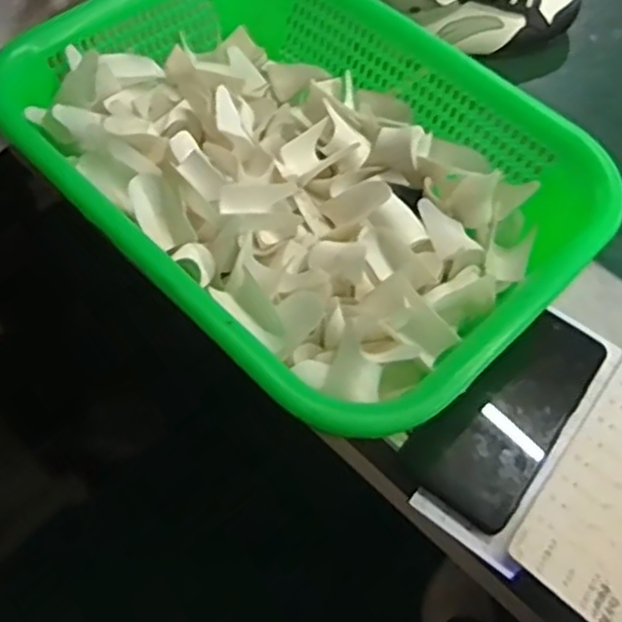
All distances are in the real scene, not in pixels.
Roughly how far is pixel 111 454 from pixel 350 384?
0.97 meters

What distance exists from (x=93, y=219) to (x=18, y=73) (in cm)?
14.2

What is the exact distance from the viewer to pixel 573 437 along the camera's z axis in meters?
0.49

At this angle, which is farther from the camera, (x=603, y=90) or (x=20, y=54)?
(x=603, y=90)

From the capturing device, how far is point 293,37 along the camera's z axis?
616mm

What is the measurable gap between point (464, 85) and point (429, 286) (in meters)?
0.16

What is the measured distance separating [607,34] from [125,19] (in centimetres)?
54.4

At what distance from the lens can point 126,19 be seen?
0.55 metres

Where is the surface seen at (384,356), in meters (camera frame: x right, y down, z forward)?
(0.045, 0.027, 0.445)

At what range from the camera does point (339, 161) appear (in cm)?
55.4

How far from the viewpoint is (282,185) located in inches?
20.09

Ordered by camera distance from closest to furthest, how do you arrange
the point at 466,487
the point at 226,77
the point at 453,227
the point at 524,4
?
the point at 466,487
the point at 453,227
the point at 226,77
the point at 524,4

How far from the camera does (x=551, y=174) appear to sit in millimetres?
519

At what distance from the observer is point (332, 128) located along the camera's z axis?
0.56 m

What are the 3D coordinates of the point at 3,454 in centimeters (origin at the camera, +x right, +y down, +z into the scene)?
(-49.5, 23.1, 116.1)

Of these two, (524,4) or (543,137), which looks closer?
(543,137)

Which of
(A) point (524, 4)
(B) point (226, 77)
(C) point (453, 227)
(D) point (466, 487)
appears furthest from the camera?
(A) point (524, 4)

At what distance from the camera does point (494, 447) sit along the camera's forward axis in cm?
48.3

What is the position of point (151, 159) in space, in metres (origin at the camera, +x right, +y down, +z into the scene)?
(-0.113, -0.107, 0.501)

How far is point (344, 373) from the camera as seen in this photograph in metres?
0.45

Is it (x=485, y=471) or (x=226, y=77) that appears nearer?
(x=485, y=471)

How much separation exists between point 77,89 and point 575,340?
1.311 ft

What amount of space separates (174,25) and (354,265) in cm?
27.0
